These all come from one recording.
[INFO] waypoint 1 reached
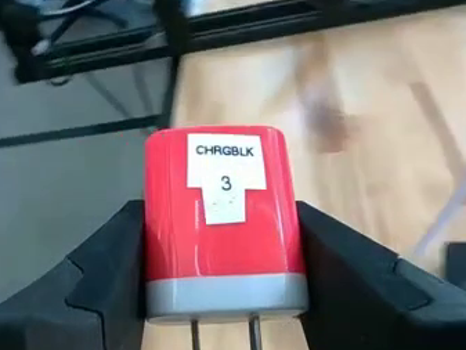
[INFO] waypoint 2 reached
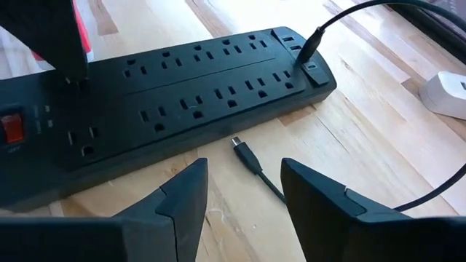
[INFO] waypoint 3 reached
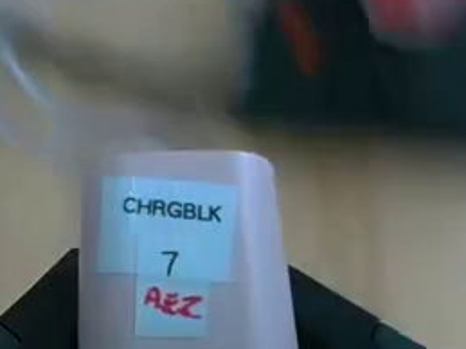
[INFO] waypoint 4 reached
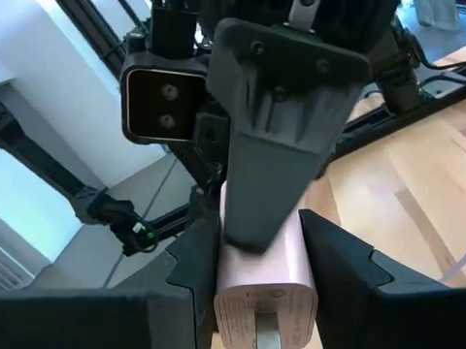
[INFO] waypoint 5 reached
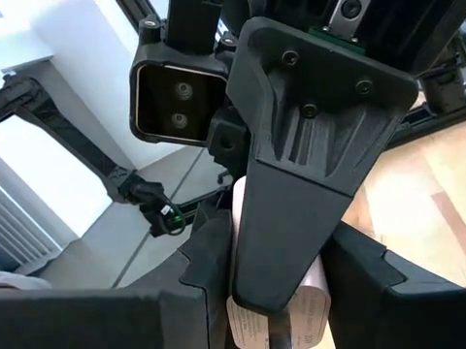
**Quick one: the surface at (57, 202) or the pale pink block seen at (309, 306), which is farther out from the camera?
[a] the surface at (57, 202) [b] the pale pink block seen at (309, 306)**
a

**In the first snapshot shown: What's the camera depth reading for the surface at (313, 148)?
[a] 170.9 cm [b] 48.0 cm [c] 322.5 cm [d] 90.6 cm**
b

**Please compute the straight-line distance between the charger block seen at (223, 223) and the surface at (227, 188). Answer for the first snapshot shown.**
0.7 cm

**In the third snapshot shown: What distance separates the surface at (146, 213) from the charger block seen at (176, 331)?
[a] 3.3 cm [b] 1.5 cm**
b

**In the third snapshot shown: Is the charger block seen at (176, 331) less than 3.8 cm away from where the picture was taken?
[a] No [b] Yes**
a

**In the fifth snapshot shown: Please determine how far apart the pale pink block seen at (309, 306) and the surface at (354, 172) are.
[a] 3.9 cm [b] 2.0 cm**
a

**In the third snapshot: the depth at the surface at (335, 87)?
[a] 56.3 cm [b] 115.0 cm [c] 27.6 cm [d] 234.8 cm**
c

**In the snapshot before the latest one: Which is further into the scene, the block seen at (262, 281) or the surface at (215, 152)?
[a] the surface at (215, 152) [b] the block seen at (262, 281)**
a

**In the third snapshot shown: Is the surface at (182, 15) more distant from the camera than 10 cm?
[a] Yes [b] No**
a

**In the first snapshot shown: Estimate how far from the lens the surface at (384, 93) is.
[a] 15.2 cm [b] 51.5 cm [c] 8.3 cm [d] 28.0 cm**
b

